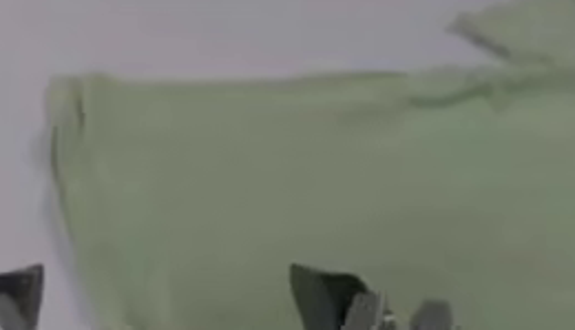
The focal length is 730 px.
How much further away from here is the spot at pixel (359, 58) than the spot at pixel (277, 200)?
a: 3.0 cm
b: 13.4 cm
c: 1.4 cm
d: 6.3 cm
Answer:
b
Along the viewing direction, how far away is the spot at pixel (262, 200)?
a: 41.0 cm
b: 19.7 cm
Answer:
a
Can you estimate how far the spot at pixel (284, 91) is from the spot at pixel (277, 200)?
a: 6.5 cm
b: 10.7 cm
Answer:
b
How far off is the spot at pixel (200, 96) from whoever took this picture?
a: 47.8 cm
b: 92.2 cm
Answer:
a
what is distance of the spot at pixel (284, 91) to the camera
a: 162.2 cm
b: 49.5 cm
c: 109.2 cm
d: 73.5 cm
Answer:
b
Estimate the distance that separates the spot at pixel (74, 12) and the spot at pixel (262, 200).
a: 131.4 cm
b: 74.7 cm
c: 24.1 cm
d: 42.4 cm
Answer:
c
